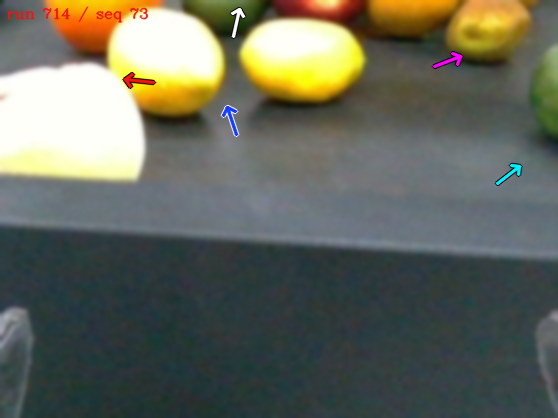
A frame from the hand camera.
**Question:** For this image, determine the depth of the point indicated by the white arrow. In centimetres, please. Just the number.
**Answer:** 49.6

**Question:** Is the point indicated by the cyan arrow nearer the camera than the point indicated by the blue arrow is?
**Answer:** Yes.

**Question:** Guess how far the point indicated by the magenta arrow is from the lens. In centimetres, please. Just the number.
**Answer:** 48.5

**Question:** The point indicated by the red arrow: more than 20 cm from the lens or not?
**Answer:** Yes.

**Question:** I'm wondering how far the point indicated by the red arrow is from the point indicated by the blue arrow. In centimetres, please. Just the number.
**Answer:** 7.0

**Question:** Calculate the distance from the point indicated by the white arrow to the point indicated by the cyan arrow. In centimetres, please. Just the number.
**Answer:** 27.5

